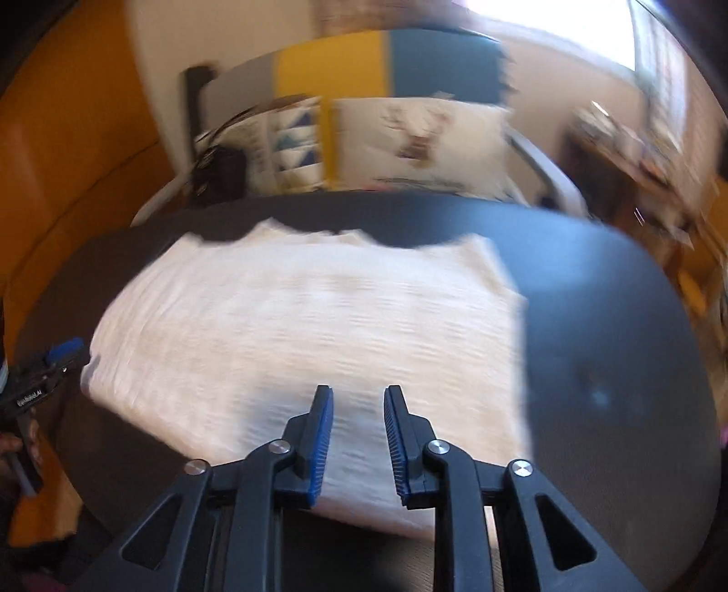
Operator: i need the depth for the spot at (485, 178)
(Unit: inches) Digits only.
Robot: 27.4
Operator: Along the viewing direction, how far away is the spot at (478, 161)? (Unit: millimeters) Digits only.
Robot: 666
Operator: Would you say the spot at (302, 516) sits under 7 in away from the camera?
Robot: Yes
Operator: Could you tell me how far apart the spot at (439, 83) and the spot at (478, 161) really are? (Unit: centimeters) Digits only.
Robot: 30.1
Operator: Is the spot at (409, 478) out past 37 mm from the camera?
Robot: Yes
